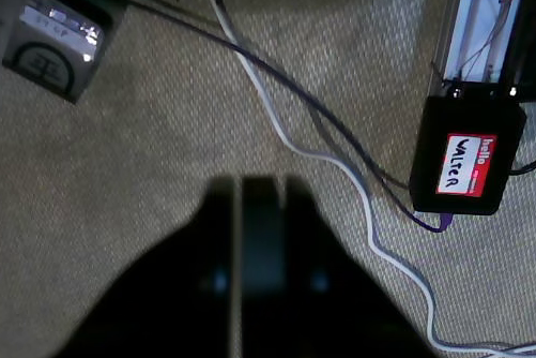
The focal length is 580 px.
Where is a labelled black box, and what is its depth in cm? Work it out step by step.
Pixel: (466, 163)
Edges: (455, 212), (478, 94)
Size in the image = sqrt((478 - 455)**2 + (212 - 94)**2) = 120 px
Physical size ~ 13.2 cm
Distance from the camera = focal length * physical size / size in the image = 580 * 13.2 / 120 = 63.8 cm
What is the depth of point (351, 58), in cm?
66.6
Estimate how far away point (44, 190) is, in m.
0.808
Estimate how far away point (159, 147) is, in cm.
75.5
